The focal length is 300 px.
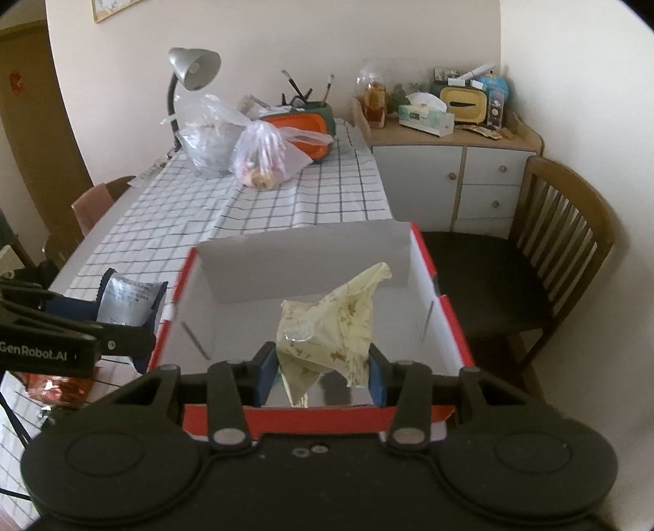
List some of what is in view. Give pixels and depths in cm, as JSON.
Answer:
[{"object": "chair", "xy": [564, 245], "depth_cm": 67.7}, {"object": "crumpled pale yellow wrapper", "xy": [327, 330], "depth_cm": 12.7}]

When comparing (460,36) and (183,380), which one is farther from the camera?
(460,36)

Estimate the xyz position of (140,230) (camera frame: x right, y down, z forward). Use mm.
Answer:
(-422, -110, 614)

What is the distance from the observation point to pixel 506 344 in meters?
1.029

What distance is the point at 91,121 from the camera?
2.987ft

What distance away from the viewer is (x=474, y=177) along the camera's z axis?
0.831 m

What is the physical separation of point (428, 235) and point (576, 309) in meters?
0.553

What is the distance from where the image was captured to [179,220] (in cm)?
61.8

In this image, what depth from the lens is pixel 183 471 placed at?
43 millimetres

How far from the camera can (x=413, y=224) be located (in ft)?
1.132

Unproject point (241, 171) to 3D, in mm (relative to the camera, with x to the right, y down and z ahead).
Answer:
(-189, -249, 667)

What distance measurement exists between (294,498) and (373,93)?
0.958 meters

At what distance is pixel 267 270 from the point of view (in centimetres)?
38.6

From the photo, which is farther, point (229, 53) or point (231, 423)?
point (229, 53)

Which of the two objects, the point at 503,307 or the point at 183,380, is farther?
the point at 503,307

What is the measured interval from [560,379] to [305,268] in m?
0.926

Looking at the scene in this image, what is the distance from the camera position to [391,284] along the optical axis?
1.339 ft

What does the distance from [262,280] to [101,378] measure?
28.5cm
